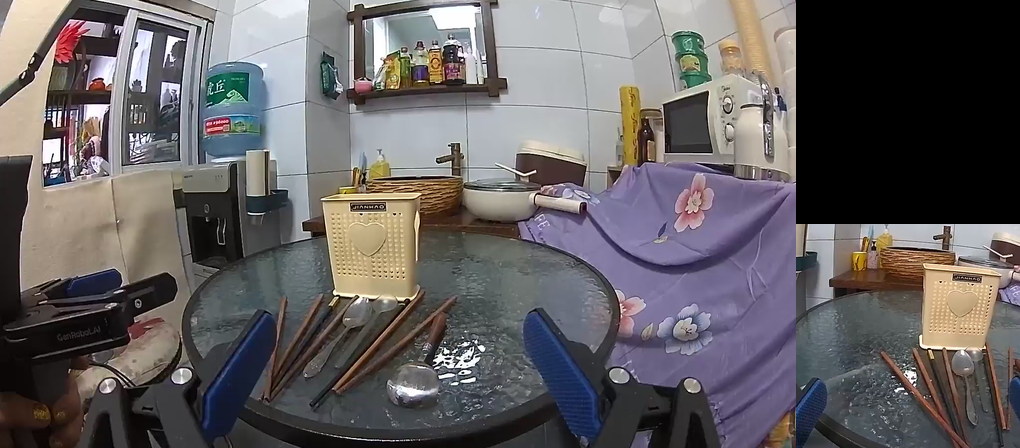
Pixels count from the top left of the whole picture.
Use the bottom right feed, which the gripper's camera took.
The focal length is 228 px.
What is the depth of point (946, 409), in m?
0.281
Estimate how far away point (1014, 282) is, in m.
1.005
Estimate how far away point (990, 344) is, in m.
0.483
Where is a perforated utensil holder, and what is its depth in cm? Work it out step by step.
Location: (961, 312)
Opposite edges: (922, 306), (993, 309)
Size in the image = sqrt((993 - 922)^2 + (309 - 306)^2) = 71 px
True size: about 13.3 cm
Depth = focal length * true size / size in the image = 228 * 13.3 / 71 = 42.7 cm
